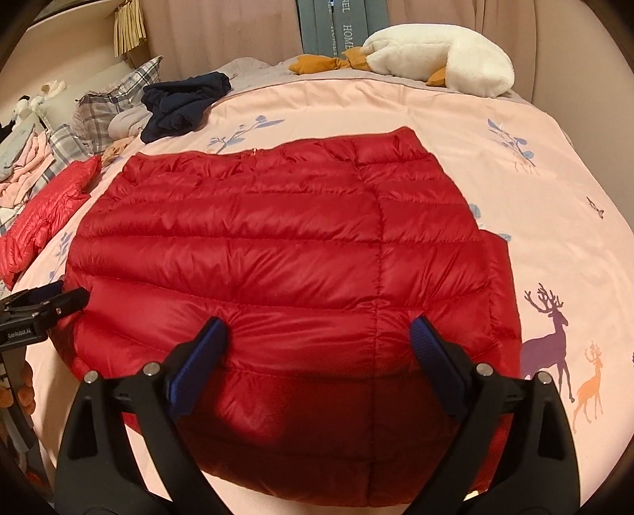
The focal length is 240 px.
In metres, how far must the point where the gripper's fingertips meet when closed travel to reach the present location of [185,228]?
0.10

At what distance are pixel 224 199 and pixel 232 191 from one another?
0.01 m

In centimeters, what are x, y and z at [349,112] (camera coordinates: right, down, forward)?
(7.0, -31.2, 47.8)

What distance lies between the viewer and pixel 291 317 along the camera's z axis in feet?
0.35

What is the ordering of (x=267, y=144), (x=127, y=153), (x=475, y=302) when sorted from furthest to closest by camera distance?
(x=127, y=153), (x=267, y=144), (x=475, y=302)

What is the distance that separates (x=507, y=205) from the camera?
22.8 centimetres

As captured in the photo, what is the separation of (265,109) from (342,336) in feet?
2.04

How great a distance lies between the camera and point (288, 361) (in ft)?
0.32

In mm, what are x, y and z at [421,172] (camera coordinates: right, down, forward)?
(78, -61, 167)

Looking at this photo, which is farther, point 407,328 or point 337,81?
point 337,81

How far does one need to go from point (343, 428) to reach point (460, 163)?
357 millimetres

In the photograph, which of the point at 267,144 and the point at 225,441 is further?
the point at 267,144

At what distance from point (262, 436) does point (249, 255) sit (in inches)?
3.35

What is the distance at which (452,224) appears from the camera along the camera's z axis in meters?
0.13

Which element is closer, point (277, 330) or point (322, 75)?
point (277, 330)

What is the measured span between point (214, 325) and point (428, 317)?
98 millimetres

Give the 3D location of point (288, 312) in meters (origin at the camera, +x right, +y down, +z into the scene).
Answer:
(-0.013, 0.027, 0.109)

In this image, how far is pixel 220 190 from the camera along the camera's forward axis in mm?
150

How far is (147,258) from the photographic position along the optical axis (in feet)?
0.40

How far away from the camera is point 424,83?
1.701ft

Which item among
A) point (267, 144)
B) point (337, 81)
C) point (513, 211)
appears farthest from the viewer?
point (337, 81)

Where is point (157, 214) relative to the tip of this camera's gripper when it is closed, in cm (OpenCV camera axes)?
(-10.8, -6.2, 0.7)

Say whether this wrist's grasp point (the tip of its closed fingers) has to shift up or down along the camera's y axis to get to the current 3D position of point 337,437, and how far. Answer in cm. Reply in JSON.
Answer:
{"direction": "down", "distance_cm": 3.7}

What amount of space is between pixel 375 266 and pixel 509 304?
86 mm

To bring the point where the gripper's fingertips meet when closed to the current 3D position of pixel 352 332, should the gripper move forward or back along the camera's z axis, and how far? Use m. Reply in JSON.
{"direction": "back", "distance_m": 0.029}

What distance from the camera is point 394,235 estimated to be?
0.12 meters

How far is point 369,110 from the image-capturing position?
477 mm
